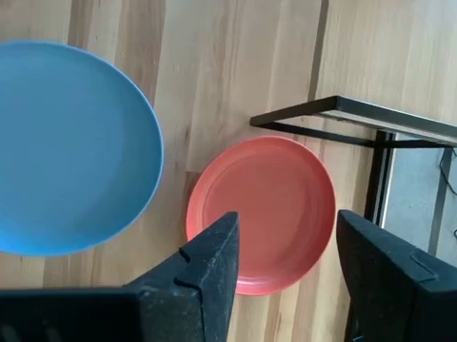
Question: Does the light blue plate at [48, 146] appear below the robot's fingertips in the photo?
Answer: No.

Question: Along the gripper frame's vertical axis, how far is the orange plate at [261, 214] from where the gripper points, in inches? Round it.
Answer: Move 5 inches down.

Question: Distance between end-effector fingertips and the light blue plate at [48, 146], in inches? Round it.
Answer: 12 inches.

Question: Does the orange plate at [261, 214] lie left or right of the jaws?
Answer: Left.

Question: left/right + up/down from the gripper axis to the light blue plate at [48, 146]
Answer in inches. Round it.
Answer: Left 9 inches; down 1 inch.

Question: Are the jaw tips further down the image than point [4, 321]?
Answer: No.

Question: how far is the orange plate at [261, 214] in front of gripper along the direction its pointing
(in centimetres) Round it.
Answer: 26 centimetres.

